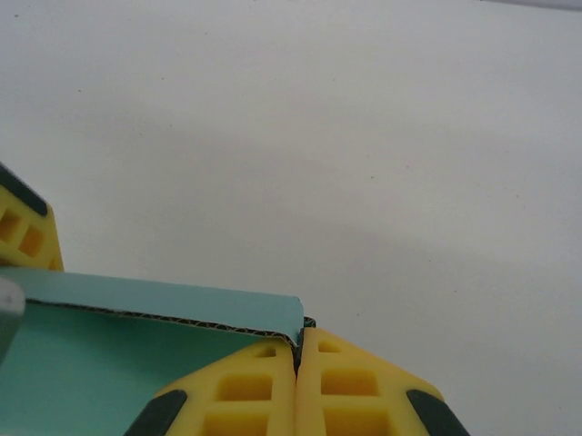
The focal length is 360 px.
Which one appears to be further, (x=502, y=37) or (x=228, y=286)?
(x=502, y=37)

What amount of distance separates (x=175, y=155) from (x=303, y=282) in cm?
15.3

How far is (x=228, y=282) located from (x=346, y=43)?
25.8 cm

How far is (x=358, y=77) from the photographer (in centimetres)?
31.7

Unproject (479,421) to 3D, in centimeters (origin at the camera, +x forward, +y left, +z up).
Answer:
(18.0, -9.6, -10.5)

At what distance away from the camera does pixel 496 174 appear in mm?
252

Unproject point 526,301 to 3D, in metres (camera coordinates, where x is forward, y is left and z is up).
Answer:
(0.207, -0.137, -0.049)

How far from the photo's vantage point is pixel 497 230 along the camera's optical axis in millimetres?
231

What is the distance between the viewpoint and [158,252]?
248 millimetres

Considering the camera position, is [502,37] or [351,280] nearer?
[351,280]

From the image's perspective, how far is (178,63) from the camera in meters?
0.356

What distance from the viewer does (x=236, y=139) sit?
295 millimetres

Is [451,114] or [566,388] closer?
[566,388]

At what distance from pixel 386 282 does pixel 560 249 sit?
111mm

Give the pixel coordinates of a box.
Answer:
(109, 362)

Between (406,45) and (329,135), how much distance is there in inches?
5.18

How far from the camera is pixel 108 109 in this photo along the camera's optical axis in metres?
0.331

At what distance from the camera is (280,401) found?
61mm
